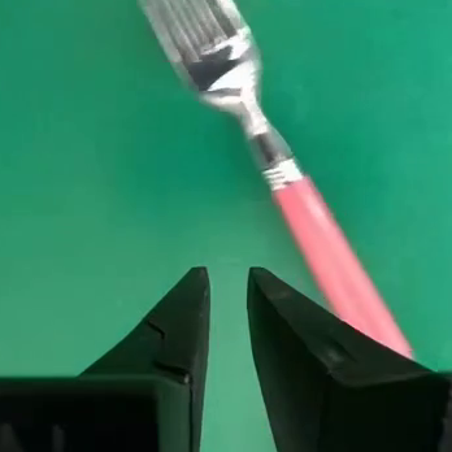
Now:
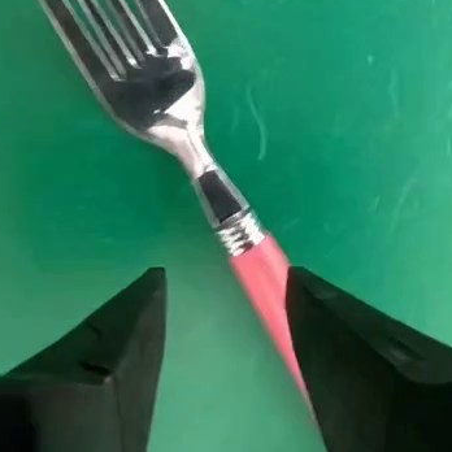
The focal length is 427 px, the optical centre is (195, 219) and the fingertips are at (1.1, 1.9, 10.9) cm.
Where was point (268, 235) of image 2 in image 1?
[306, 176]
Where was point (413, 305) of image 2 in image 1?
[422, 240]
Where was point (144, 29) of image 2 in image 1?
[218, 21]
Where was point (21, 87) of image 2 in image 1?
[125, 73]
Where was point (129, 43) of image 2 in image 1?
[207, 30]
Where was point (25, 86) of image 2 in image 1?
[128, 72]
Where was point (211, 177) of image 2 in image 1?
[262, 131]
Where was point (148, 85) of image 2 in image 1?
[217, 63]
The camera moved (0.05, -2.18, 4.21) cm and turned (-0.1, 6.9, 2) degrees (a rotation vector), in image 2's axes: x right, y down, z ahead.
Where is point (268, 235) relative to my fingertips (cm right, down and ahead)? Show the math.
Same point in image 1: (306, 176)
Lens distortion: small
Without the rotation = (306, 176) rotated by (0.1, -6.9, -2) degrees = (251, 173)
Disparity in y = 173 - 235 = -62 px
Pixels from centre = 173 - 219 = -46 px
Depth = (focal length * move down - pixels from centre * move ahead) / disparity = (427 * (-2.18) - (-46) * 4.21) / (-62) = (-930.86 - (-193.66)) / (-62) = -737.2 / (-62) = 11.9 cm
Right of the camera = (x - centre x) * depth / focal length = (268 - 195) * 11.9 / 427 = 2.0 cm
Down from the camera = (y - centre y) * depth / focal length = (235 - 219) * 11.9 / 427 = 0.4 cm
From the fingertips = (right, down, depth) - fingertips = (2.0, 0.4, 11.9) - (1.1, 1.9, 10.9) = (0.9, -1.5, 1.0) cm
Between the fingers? maybe
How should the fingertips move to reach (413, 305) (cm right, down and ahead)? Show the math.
Same point in image 1: (422, 240)
Lens distortion: small
Without the rotation = (422, 240) rotated by (0.1, -6.9, -2) degrees = (360, 232)
Disparity in y = 232 - 305 = -73 px
Pixels from centre = 232 - 219 = 13 px
Depth = (focal length * move down - pixels from centre * move ahead) / disparity = (427 * (-2.18) - 13 * 4.21) / (-73) = (-930.86 - 54.73) / (-73) = -985.59 / (-73) = 13.5 cm
Right of the camera = (x - centre x) * depth / focal length = (413 - 195) * 13.5 / 427 = 6.9 cm
Down from the camera = (y - centre y) * depth / focal length = (305 - 219) * 13.5 / 427 = 2.7 cm
From the fingertips = (right, down, depth) - fingertips = (6.9, 2.7, 13.5) - (1.1, 1.9, 10.9) = (5.8, 0.8, 2.6) cm
Between the fingers? no
